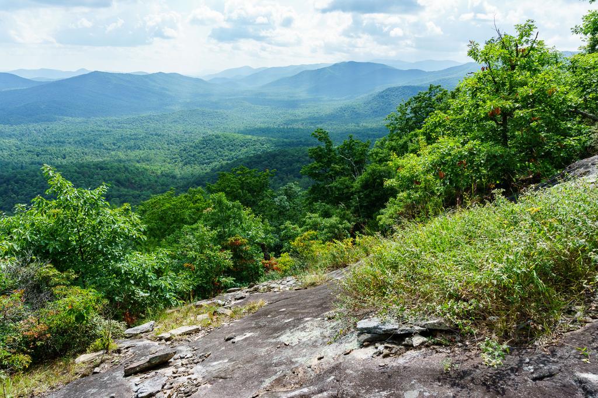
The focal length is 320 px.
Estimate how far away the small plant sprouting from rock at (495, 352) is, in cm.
260.7
